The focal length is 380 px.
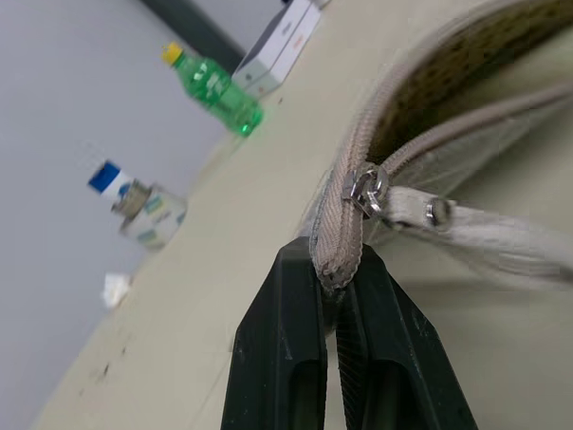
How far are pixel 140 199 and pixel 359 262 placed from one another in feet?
1.68

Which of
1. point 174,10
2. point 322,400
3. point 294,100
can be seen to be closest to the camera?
point 322,400

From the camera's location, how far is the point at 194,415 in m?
0.26

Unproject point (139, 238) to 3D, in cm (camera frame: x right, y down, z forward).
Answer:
(-21.3, 3.5, 54.3)

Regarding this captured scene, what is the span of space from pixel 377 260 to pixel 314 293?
15mm

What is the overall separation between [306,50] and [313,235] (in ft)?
1.86

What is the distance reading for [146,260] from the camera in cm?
57.9

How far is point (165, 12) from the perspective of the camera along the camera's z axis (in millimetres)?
870

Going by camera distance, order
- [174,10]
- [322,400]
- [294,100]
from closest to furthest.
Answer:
[322,400]
[294,100]
[174,10]

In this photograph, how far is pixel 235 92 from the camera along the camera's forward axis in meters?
0.53

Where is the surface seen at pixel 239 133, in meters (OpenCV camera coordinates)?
(-0.069, -0.120, 0.554)

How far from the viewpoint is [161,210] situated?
54.1cm

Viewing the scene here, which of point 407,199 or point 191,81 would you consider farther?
point 191,81

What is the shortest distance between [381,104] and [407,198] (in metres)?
0.03

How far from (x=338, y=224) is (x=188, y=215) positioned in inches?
19.78

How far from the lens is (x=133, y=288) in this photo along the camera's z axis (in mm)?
554

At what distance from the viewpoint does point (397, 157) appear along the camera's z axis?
85mm

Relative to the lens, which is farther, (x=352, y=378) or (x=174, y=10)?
(x=174, y=10)

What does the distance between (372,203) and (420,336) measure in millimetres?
26

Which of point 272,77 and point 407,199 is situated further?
point 272,77

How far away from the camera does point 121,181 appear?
1.716 feet

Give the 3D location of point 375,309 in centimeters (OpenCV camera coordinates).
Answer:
(1.5, 1.6, 6.5)

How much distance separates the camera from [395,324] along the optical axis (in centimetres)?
6.4
